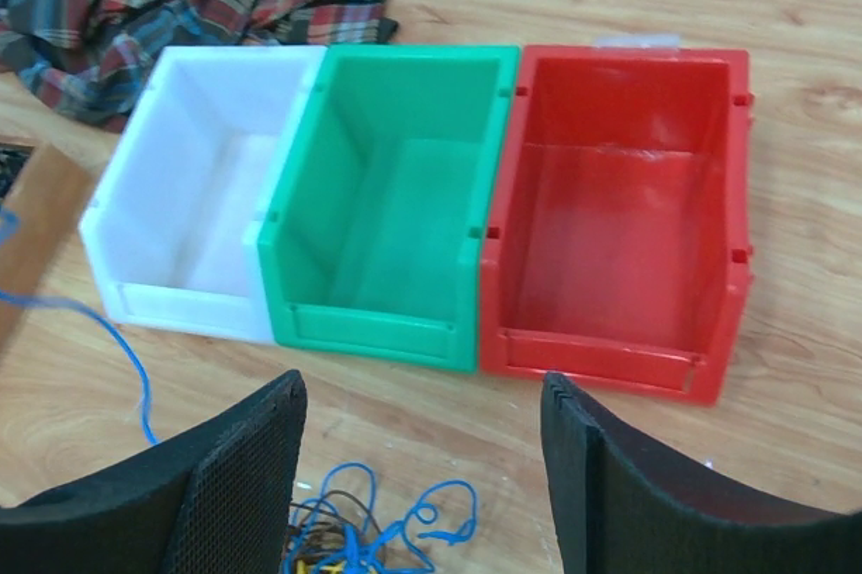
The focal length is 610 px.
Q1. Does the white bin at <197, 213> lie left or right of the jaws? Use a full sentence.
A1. To line up with the white bin at <197, 213>, the gripper must shift left.

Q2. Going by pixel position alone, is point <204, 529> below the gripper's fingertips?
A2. Yes.

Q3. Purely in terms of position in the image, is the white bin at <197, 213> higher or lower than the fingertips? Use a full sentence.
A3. In the image, the white bin at <197, 213> appears higher than the fingertips.

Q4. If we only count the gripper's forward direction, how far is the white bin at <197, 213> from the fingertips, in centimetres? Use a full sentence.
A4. The forward distance from the fingertips along the tool axis to the white bin at <197, 213> is 25.2 cm.

